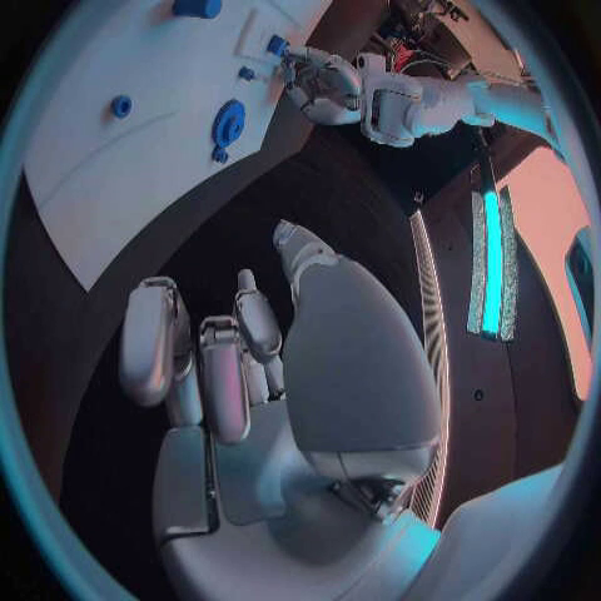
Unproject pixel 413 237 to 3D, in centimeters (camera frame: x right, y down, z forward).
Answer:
(173.9, -75.2, 207.4)

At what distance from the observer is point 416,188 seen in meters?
2.051

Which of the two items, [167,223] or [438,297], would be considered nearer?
[167,223]

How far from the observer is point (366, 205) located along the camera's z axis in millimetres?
1541

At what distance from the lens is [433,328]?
4.190ft

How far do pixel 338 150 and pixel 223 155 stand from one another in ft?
6.829

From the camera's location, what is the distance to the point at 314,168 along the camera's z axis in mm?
1303

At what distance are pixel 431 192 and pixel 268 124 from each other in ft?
9.760

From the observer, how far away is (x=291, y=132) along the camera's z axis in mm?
430

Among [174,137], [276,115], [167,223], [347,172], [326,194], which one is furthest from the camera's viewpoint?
[347,172]

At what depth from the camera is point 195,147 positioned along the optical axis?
0.165 metres

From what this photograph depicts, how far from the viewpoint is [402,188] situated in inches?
84.76

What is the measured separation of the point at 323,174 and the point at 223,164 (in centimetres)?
134.0

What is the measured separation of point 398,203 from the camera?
7.345ft

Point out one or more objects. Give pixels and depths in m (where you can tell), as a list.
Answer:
- board (114, 175)
- gear (228, 123): 0.171 m

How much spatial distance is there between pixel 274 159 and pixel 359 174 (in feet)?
5.789

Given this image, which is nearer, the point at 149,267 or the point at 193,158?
the point at 193,158

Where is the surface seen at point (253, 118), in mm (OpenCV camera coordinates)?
(-75, -261, 230)
